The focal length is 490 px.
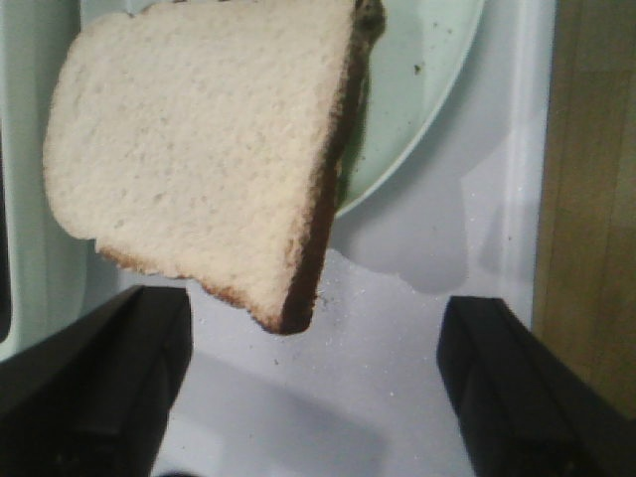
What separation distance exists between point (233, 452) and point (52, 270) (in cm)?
12.0

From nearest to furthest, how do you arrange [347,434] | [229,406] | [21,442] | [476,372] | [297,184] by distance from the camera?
[21,442]
[476,372]
[297,184]
[347,434]
[229,406]

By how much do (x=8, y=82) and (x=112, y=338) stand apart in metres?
0.164

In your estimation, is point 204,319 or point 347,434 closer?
point 347,434

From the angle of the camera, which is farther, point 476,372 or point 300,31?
point 300,31

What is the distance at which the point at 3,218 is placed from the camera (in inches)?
8.33

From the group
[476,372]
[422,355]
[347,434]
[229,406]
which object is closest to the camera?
[476,372]

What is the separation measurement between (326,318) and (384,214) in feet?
0.166

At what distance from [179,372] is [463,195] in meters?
0.103

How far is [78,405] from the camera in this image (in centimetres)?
7.5

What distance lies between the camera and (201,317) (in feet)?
0.777

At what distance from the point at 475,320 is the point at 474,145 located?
7.2cm

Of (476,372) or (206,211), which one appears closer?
(476,372)

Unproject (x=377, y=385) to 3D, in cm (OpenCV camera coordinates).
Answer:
(2.2, 6.4, 18.6)

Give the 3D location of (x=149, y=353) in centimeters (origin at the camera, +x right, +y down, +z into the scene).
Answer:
(-3.0, 2.5, 8.8)

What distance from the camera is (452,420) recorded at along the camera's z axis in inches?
6.73

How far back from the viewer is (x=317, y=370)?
20.1 cm

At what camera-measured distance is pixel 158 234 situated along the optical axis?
17.3 centimetres

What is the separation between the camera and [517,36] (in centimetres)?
14.2

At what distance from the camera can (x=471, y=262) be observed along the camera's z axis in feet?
0.528

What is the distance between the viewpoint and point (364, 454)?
0.192 m

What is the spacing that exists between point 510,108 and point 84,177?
0.158 m

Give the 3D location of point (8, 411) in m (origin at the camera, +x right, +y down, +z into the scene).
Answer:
(-0.040, 0.025, 0.064)
